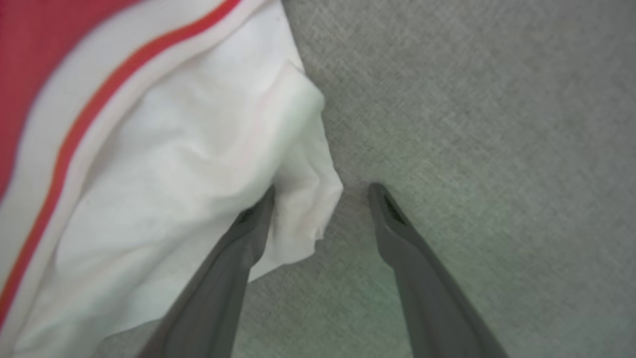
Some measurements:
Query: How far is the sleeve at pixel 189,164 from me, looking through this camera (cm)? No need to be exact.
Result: 8 centimeters
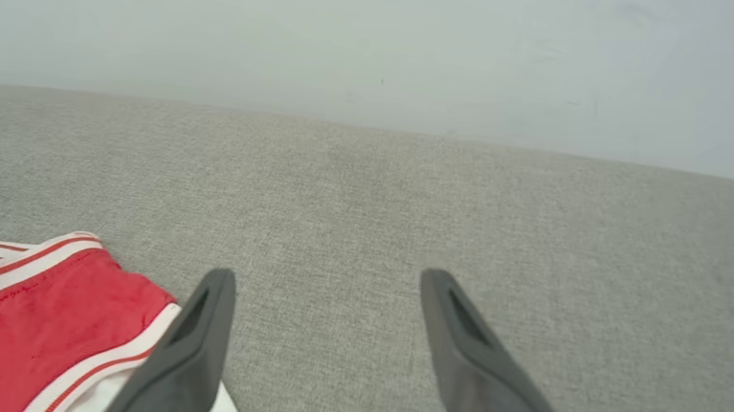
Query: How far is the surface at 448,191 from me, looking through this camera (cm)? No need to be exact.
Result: 32 centimeters
